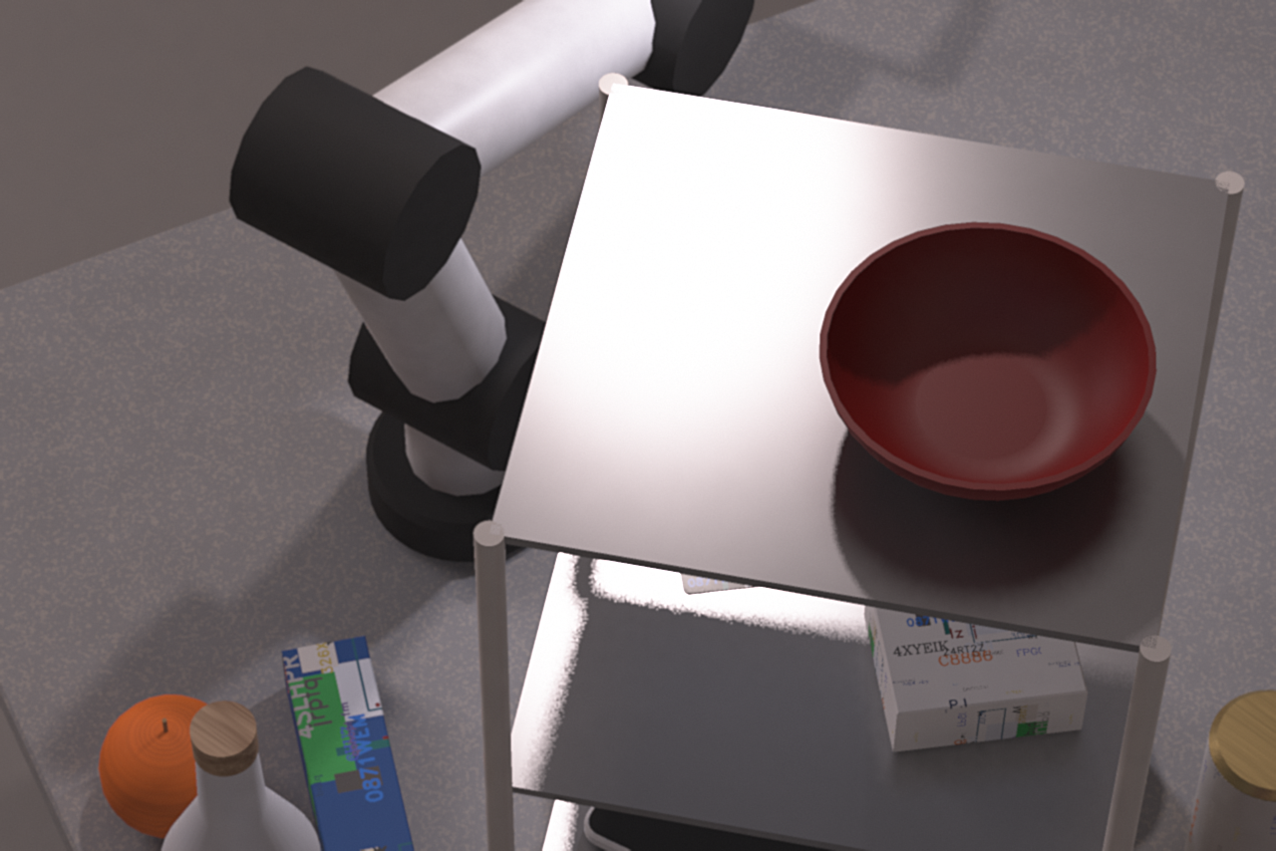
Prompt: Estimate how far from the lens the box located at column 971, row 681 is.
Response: 1.81 metres

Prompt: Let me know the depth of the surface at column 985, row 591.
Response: 1.65 metres

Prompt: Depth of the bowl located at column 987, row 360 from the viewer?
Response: 1.72 metres

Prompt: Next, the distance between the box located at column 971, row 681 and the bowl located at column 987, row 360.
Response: 0.17 metres

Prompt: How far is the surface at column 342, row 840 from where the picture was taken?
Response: 2.20 metres

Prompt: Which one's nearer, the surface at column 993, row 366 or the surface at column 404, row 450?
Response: the surface at column 993, row 366

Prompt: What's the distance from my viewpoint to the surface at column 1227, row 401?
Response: 2.41 metres

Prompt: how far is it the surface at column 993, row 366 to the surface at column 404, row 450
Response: 0.69 metres

